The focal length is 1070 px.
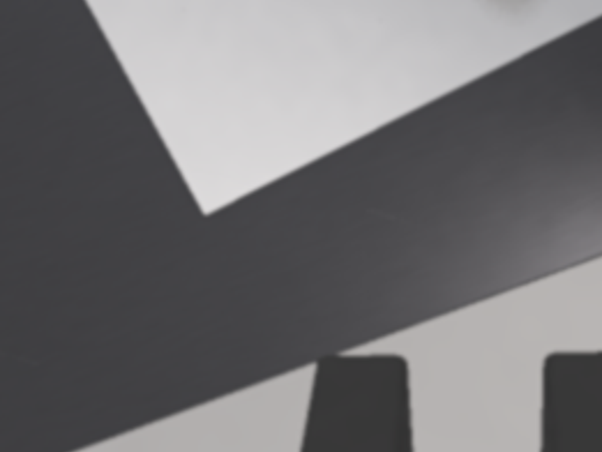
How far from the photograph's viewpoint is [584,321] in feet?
4.663

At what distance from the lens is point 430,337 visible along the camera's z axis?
4.792 feet

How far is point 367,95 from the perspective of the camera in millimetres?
531

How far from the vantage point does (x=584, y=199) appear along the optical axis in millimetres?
521

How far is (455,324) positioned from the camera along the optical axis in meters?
1.451
